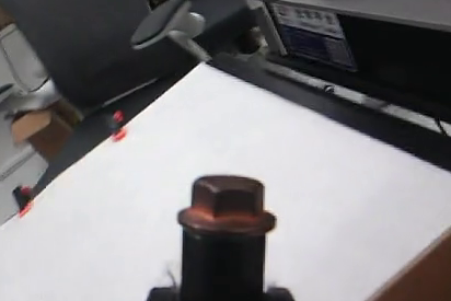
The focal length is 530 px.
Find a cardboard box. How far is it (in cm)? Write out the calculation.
Position in the image: (43, 128)
Edge pixels: (31, 145), (54, 110)
Size in the image = √((54 - 31)² + (145 - 110)²) = 42 px
Actual size ≈ 17.8 cm
Distance = focal length · actual size / size in the image = 530 · 17.8 / 42 = 224.6 cm
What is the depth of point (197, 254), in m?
0.101
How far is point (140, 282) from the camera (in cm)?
40.7
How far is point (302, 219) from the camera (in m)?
0.370
